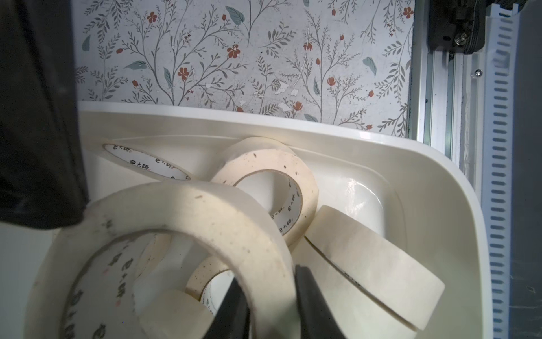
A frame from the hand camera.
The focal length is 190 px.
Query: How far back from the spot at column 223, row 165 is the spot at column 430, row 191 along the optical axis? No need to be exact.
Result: 3 centimeters.
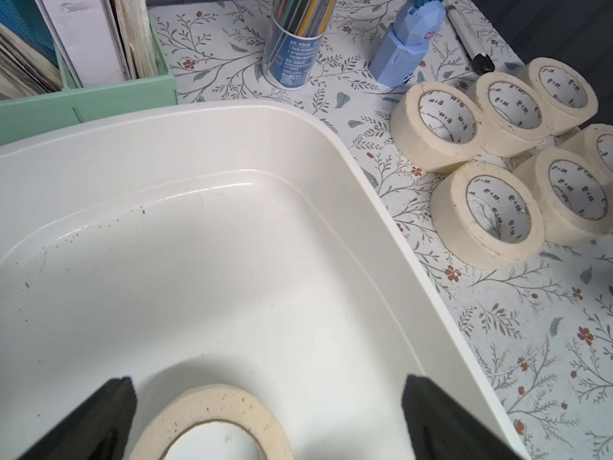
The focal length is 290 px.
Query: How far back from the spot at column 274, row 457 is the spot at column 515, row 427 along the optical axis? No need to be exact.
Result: 11 centimeters.
